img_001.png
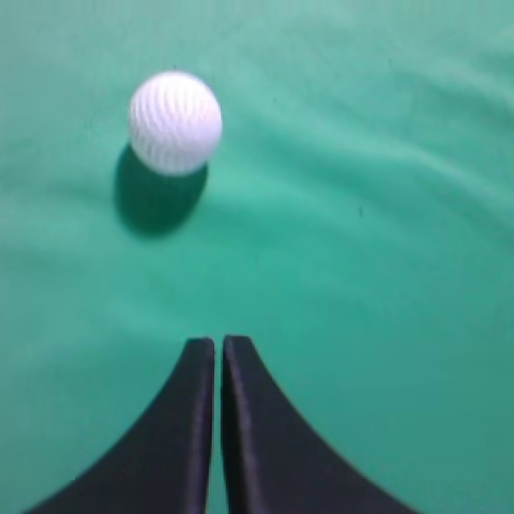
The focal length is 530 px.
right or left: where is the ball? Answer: left
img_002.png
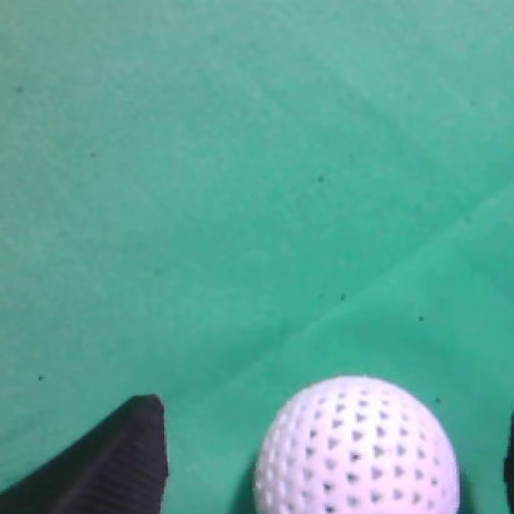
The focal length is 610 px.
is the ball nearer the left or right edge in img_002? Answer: right
